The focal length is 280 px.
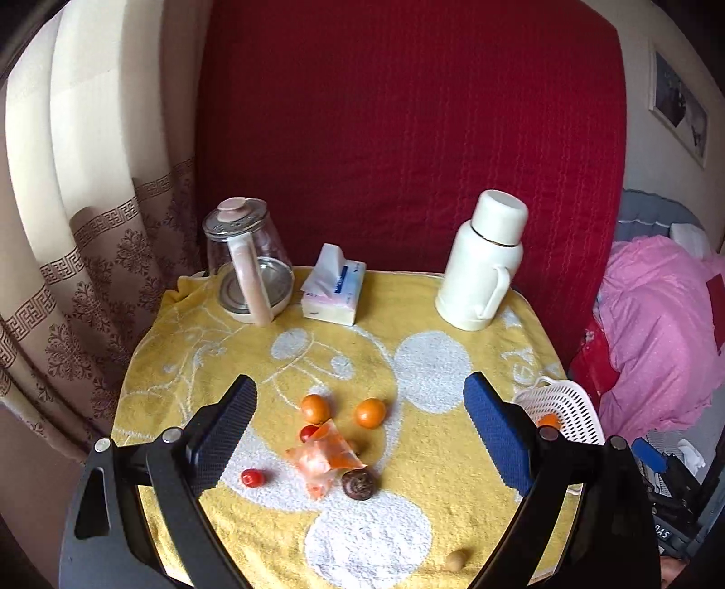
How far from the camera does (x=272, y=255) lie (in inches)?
18.16

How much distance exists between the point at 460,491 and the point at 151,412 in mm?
462

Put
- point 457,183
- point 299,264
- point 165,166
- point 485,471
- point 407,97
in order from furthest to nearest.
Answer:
point 299,264 → point 457,183 → point 407,97 → point 165,166 → point 485,471

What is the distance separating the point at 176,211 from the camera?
2.431ft

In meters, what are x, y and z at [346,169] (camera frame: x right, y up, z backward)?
(-0.043, 0.421, -0.838)

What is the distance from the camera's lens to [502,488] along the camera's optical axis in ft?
0.923

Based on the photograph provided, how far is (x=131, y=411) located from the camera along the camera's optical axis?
0.996 feet

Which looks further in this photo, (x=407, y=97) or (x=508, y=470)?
(x=407, y=97)

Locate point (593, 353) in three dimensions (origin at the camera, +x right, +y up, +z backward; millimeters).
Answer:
(1116, -262, -962)

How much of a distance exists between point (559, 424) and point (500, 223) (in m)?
0.328

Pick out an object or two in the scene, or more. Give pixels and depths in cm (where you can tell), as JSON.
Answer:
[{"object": "tan fruit", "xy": [455, 562]}, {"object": "white thermos", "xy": [485, 263], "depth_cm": 40.1}, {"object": "glass kettle", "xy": [244, 267]}, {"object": "tissue pack", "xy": [335, 289], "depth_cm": 47.7}, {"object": "brown round fruit", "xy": [359, 484], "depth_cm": 27.6}, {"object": "crumpled orange wrapper", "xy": [323, 458], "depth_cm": 27.3}]

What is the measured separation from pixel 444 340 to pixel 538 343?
0.219 m

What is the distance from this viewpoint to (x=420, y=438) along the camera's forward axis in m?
0.344

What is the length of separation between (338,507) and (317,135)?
94.5 cm

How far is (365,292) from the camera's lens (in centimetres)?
54.4

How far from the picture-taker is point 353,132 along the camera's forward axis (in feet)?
2.548

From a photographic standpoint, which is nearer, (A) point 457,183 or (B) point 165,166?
(B) point 165,166

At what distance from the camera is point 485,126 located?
729 millimetres
